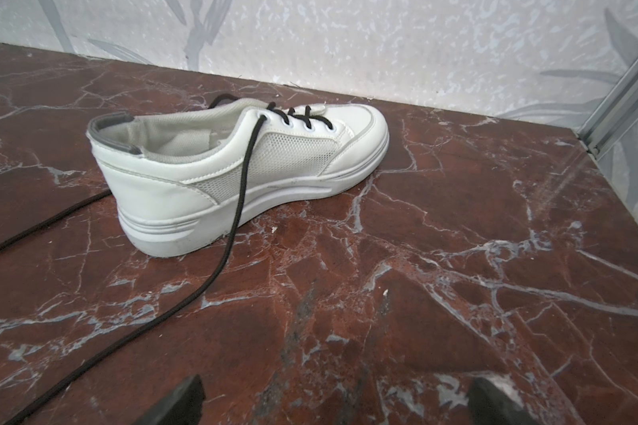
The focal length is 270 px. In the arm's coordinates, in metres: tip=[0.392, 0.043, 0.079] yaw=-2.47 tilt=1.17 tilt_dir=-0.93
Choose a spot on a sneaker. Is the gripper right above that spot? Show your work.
Sneaker: pixel (170, 159)
Where the gripper would land: (320, 422)
Offset right in the image ≈ -0.094 m
Offset up in the image ≈ 0.115 m
Image right, in the arm's axes = (cos(yaw), sin(yaw)) = (cos(-2.47), sin(-2.47)) = (-0.783, -0.622)
Image up, in the arm's axes = (-sin(yaw), cos(yaw)) = (0.622, -0.783)
Move = offset right * image right + offset up * image up = -0.094 * (-0.783, -0.622) + 0.115 * (0.622, -0.783) = (0.145, -0.032) m
Target = tip + move = (0.392, 0.043) + (0.145, -0.032) = (0.537, 0.011) m
Distance to move = sqrt(0.145^2 + (-0.032)^2) = 0.148 m
Lined up (within 0.02 m)? 0.148 >= 0.02, so no
